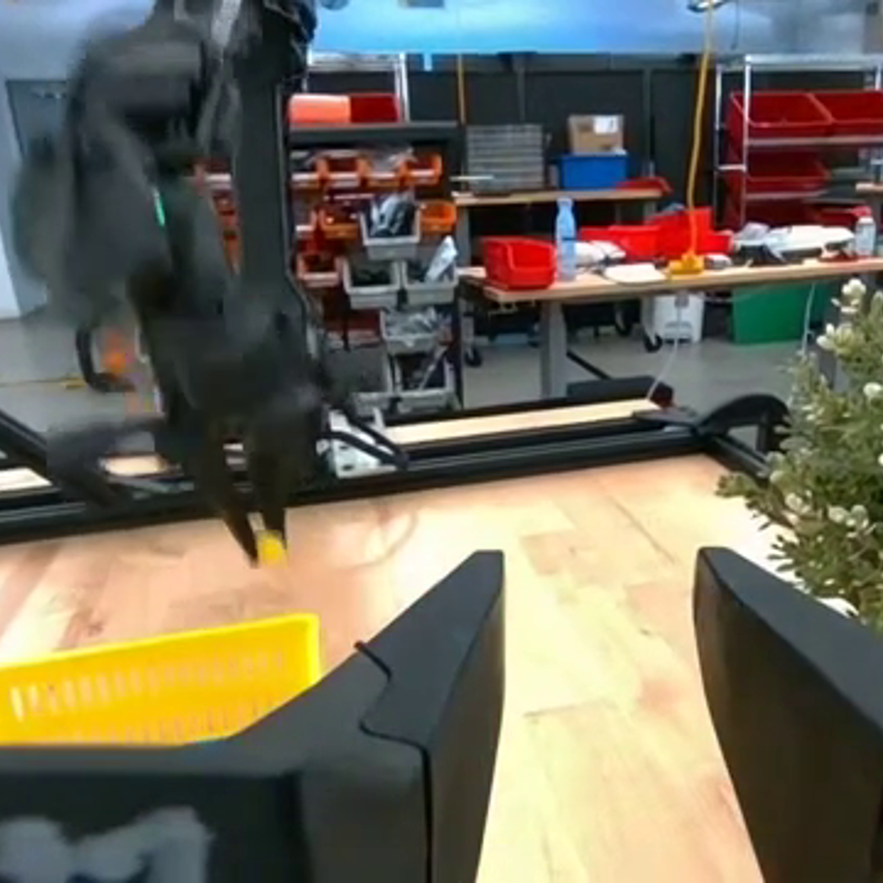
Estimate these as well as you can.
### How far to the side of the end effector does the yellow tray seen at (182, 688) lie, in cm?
16.6 cm left, approximately.

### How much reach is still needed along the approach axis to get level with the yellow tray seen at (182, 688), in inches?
I'd say 8.0 in.

